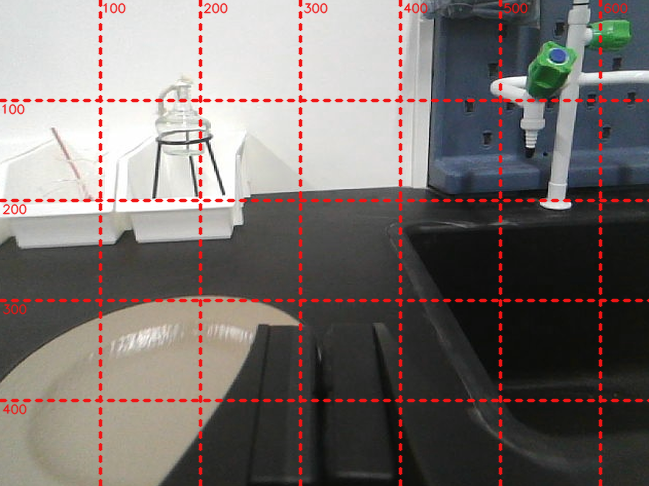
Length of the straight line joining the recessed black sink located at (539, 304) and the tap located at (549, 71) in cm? roughly 37 cm
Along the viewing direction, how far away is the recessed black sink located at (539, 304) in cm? Close to 76 cm.
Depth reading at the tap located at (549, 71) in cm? That's 52 cm.
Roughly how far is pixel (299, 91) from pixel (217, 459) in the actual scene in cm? Around 82 cm, point to point.
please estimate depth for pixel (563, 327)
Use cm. Roughly 78 cm from the viewpoint.
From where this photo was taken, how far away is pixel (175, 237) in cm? That's 70 cm.
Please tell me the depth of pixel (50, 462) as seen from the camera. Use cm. It's about 30 cm away.
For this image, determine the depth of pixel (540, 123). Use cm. I'd say 58 cm.
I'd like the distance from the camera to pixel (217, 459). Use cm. Depth: 7 cm.
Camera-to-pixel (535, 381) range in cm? Roughly 80 cm.
